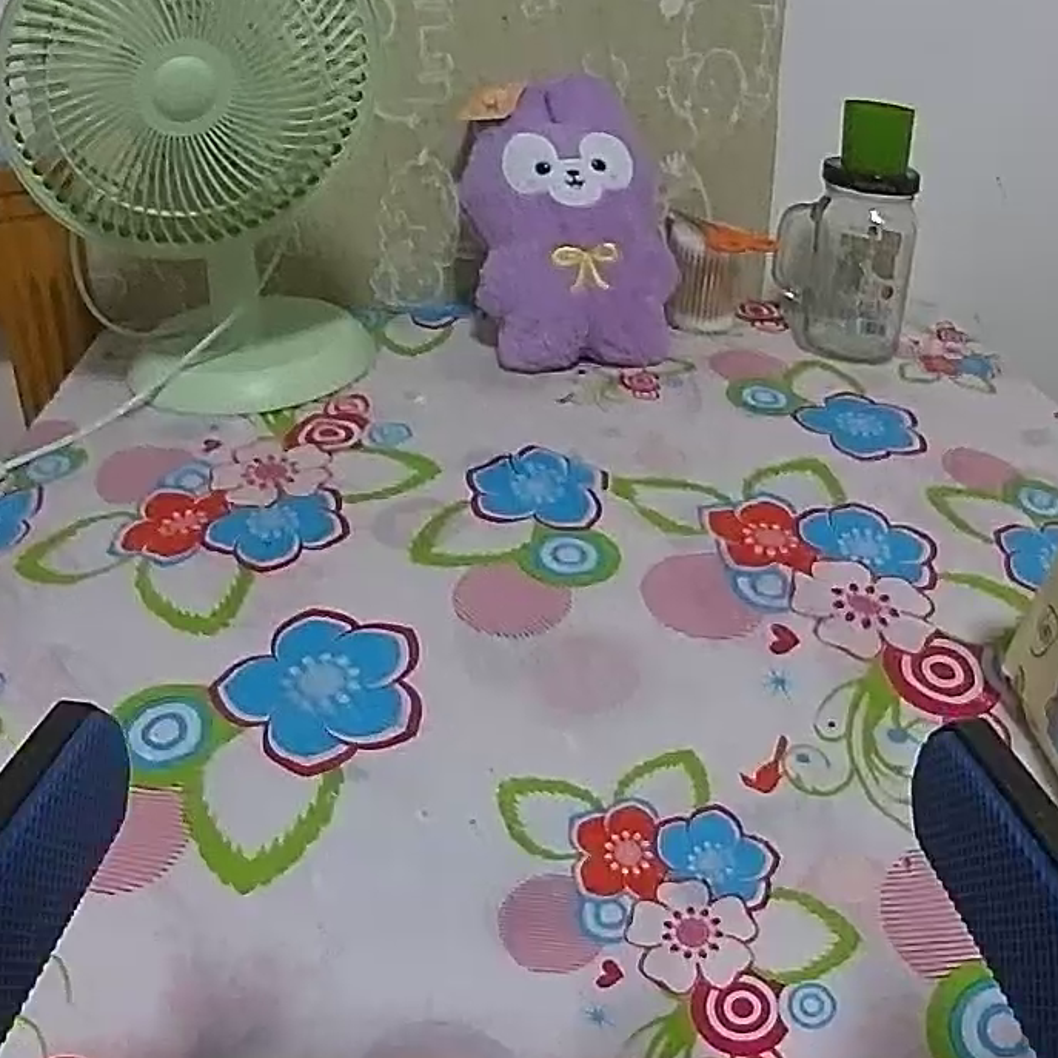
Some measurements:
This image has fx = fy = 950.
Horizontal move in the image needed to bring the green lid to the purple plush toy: left.
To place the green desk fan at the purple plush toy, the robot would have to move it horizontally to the right in the image.
